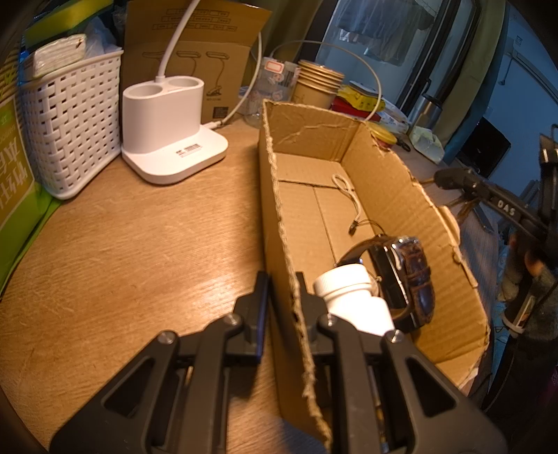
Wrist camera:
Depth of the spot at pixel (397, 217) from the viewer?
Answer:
about 17.2 cm
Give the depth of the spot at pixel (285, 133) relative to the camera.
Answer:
about 22.9 cm
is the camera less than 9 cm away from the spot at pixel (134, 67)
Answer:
no
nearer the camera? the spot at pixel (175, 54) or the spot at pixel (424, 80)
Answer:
the spot at pixel (175, 54)
